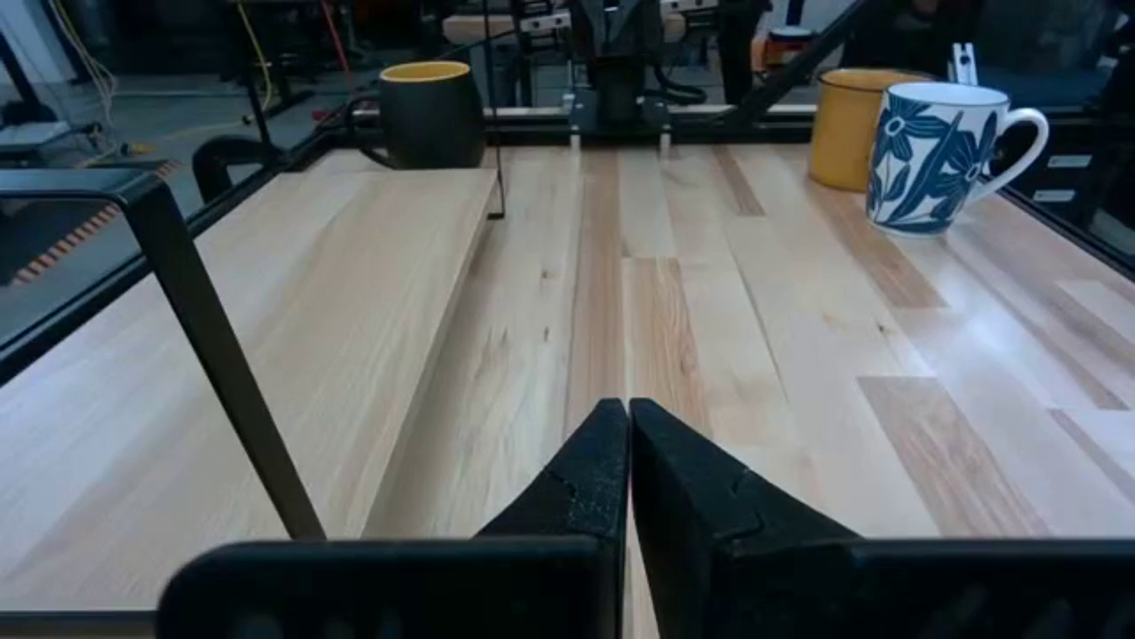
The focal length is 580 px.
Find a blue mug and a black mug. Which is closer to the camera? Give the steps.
Blue mug: at (944, 121), depth: about 42.3 cm
Black mug: at (431, 114), depth: about 54.3 cm
Compare the depths: 42.3 < 54.3
Closer to the camera: blue mug
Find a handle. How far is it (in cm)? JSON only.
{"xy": [1018, 116], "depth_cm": 42.7}
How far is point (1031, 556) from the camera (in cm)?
3.5
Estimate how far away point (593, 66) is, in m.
0.69
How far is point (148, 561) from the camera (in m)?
0.20
